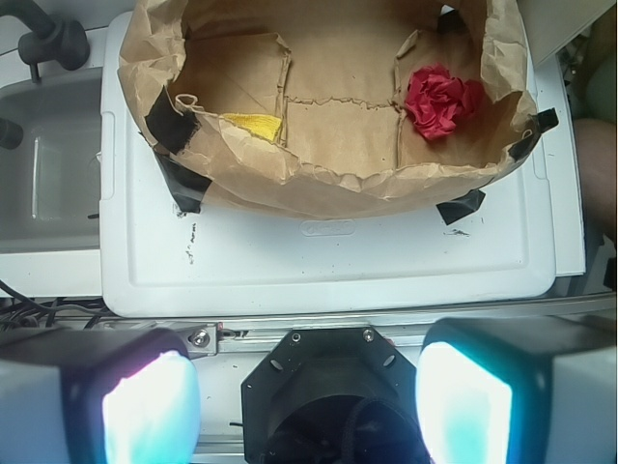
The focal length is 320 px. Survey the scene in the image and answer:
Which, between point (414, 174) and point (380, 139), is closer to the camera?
point (414, 174)

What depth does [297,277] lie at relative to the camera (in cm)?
27.6

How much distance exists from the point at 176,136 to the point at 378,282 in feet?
0.641

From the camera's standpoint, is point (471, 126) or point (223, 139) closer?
point (223, 139)

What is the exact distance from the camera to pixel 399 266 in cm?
27.4

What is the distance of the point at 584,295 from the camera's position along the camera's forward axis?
279 millimetres

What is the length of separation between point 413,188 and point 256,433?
219 millimetres

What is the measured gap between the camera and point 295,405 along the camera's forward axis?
0.652 feet

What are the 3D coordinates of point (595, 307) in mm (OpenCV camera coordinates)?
(288, 68, 277)

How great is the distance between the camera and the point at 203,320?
0.275 meters

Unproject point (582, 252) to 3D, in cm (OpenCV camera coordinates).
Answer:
(27.1, 1.5, 27.7)

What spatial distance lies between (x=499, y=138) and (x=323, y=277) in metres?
0.169

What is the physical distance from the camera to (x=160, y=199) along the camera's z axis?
0.930 feet

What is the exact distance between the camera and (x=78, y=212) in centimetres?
33.6

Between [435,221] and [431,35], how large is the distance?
0.170m

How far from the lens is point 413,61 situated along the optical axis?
0.915 ft

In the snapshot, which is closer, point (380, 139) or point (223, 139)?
point (223, 139)
